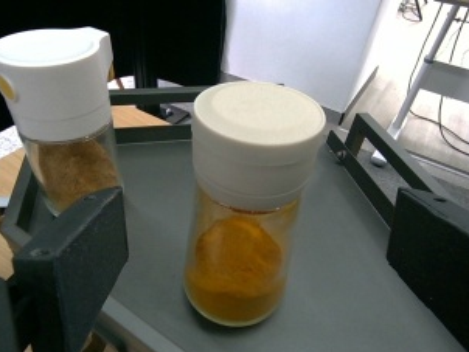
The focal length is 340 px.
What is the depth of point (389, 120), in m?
2.033
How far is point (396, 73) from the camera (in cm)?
253.5
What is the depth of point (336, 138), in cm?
34.4
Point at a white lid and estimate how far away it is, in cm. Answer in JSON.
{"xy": [50, 64], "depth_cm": 17.1}
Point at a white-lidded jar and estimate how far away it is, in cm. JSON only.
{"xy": [258, 120], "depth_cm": 13.1}
